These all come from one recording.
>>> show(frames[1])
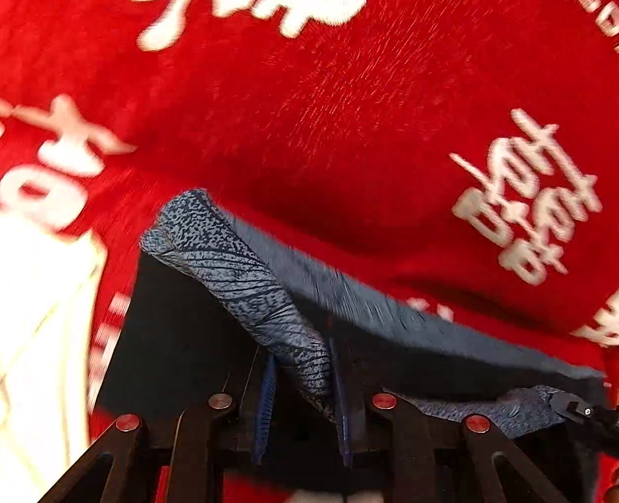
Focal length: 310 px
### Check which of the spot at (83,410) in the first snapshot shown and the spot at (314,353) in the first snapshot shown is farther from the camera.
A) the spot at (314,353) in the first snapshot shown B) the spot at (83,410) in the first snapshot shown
B

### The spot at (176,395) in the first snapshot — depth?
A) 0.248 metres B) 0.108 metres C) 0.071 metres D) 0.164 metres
D

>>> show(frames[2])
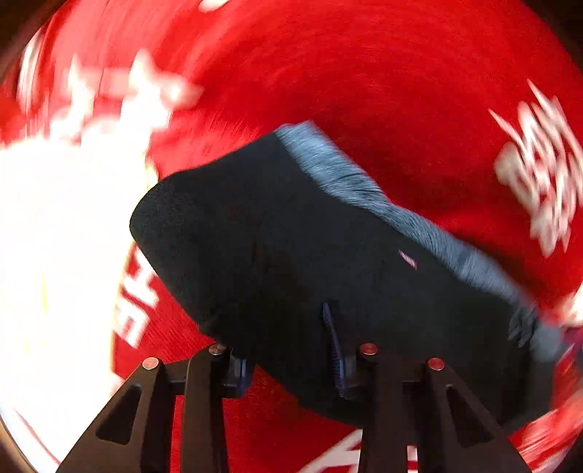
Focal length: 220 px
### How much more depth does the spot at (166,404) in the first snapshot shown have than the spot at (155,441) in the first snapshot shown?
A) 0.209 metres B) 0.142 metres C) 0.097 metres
C

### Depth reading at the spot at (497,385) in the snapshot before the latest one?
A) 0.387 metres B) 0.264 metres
B

